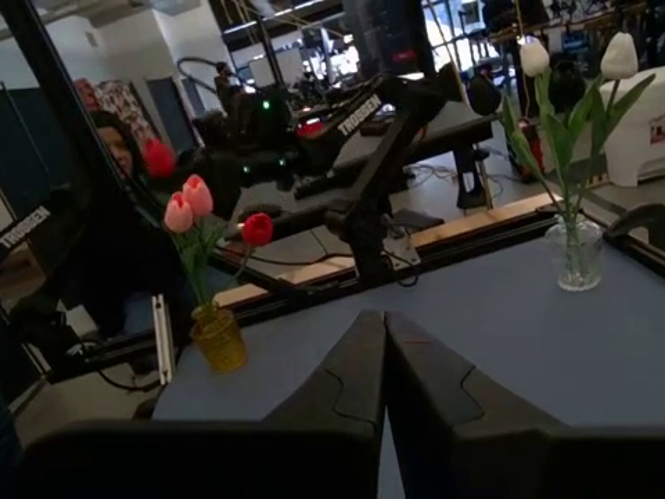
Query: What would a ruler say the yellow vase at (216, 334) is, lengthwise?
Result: The longest measurement of the yellow vase at (216, 334) is around 4.2 inches.
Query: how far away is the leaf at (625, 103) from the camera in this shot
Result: The leaf at (625, 103) has a depth from the camera of 18.5 inches.
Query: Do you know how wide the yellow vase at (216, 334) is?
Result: The yellow vase at (216, 334) is approximately 2.6 inches in width.
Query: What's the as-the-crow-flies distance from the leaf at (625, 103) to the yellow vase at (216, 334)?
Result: The distance from the leaf at (625, 103) to the yellow vase at (216, 334) is 23.3 inches.
